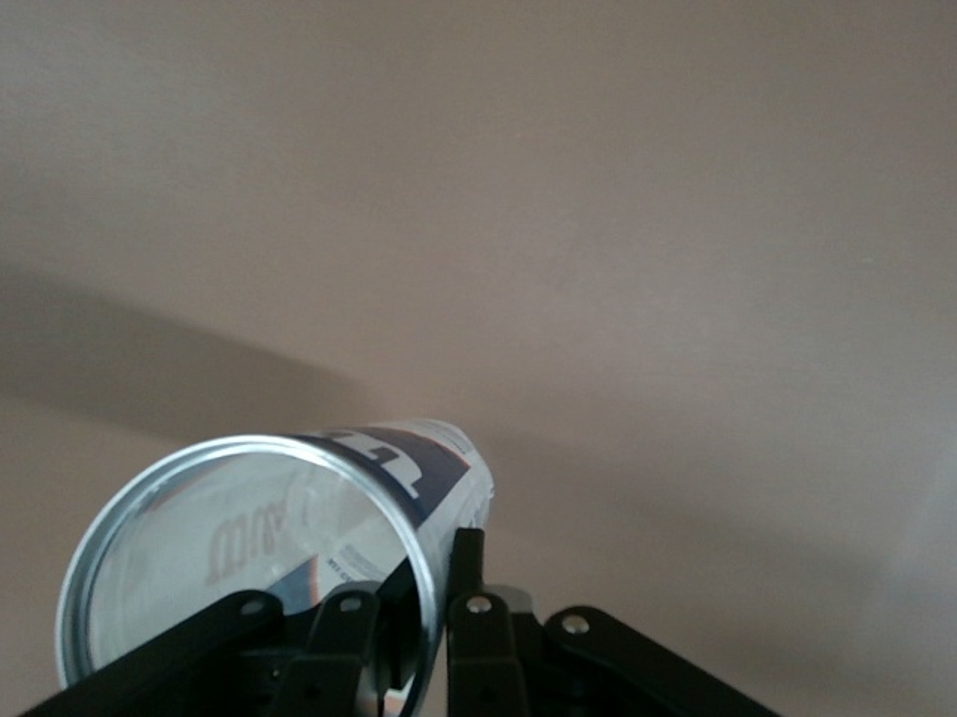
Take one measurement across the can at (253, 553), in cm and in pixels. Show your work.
Real span ≈ 9.1 cm
Edge pixels: (81, 539), (446, 569)
Span in the image = sqrt((446 - 81)^2 + (569 - 539)^2) = 366 px
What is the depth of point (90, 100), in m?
0.347
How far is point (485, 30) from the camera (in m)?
0.383
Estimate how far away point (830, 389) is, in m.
0.496
